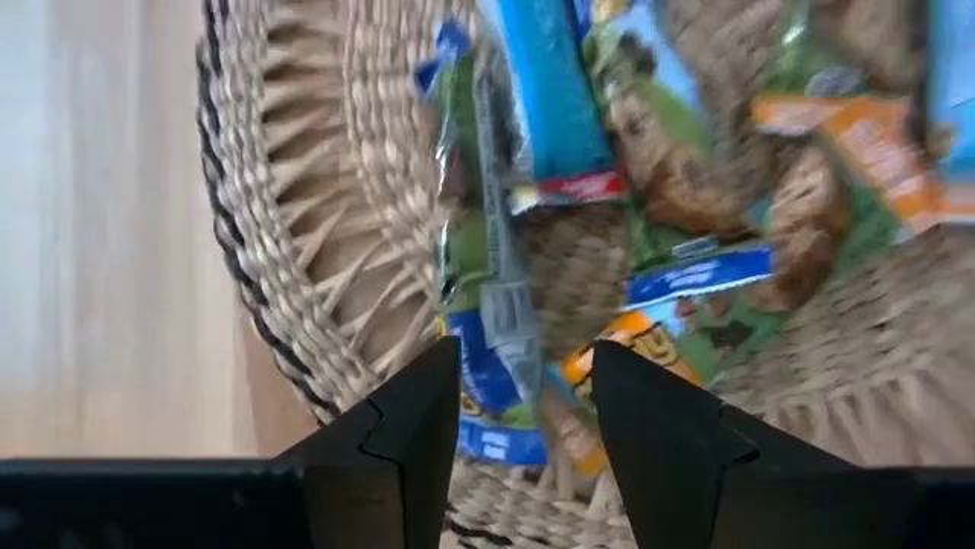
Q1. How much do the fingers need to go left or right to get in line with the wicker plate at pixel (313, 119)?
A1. 8.2 cm left

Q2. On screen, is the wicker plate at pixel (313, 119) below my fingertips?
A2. no

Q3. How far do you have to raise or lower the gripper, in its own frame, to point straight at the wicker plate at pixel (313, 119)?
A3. 4.8 cm up

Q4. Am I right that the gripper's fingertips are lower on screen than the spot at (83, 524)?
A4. no

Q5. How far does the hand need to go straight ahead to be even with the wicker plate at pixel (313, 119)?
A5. 11.0 cm

